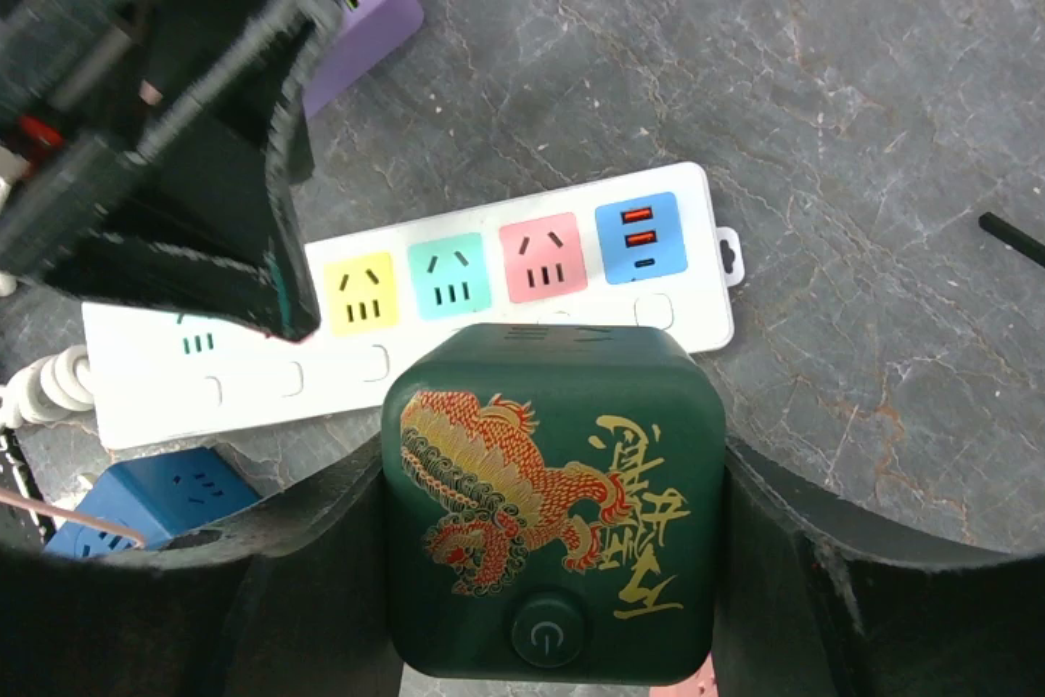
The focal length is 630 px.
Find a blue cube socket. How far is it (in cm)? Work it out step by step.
Location: (637, 224)
Opposite edges: (601, 245), (681, 231)
Apparent span = √((681 - 601)² + (245 - 231)²) = 81 px
Real span ≈ 3.4 cm
Distance = focal length × real span / apparent span = 630 × 3.4 / 81 = 26.4 cm
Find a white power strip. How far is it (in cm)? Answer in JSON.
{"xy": [595, 253], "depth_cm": 26.4}
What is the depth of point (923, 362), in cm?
27.1
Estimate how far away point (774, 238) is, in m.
0.28
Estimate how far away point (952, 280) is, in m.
0.27
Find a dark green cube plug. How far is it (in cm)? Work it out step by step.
Location: (556, 421)
Opposite edges: (388, 498), (717, 508)
Apparent span = √((717 - 388)² + (508 - 498)²) = 329 px
Real span ≈ 5.4 cm
Distance = focal length × real span / apparent span = 630 × 5.4 / 329 = 10.3 cm
